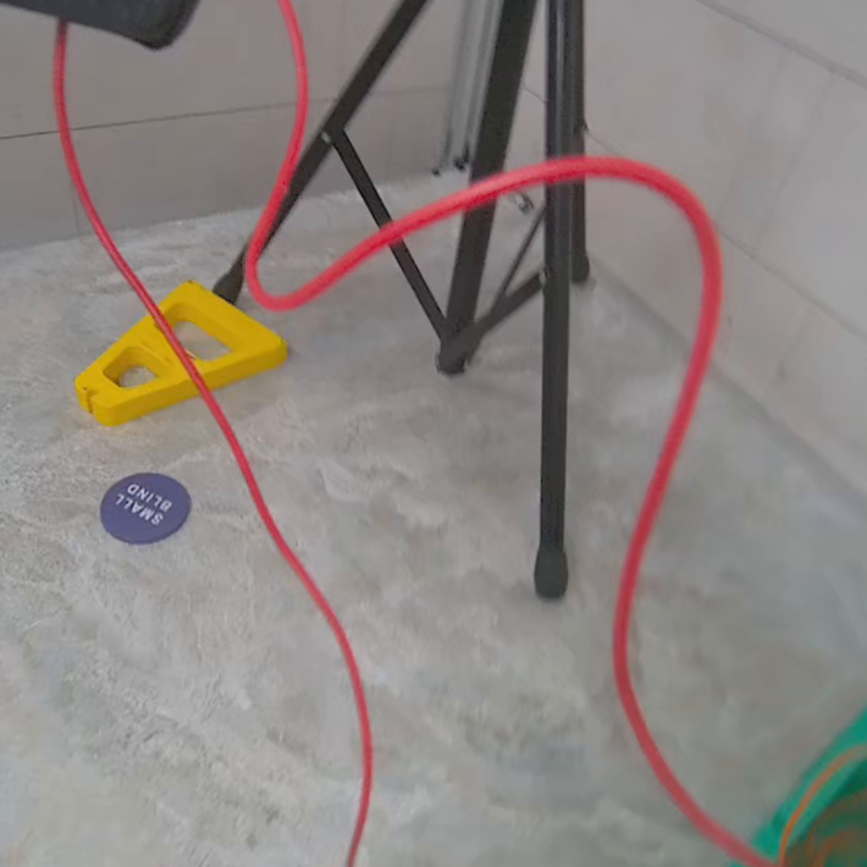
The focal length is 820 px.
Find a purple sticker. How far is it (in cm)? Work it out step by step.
Position in the image: (142, 508)
Opposite edges: (100, 508), (189, 508)
Span in pixels = 189 - 100 = 89 px
Physical span ≈ 5.0 cm
Distance from the camera = focal length × physical span / span in pixels = 820 × 5.0 / 89 = 46.1 cm
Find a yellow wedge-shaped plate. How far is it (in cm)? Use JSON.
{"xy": [255, 351], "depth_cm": 56.3}
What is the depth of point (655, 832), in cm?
37.5
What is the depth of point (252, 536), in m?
0.470
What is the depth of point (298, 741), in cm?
38.9
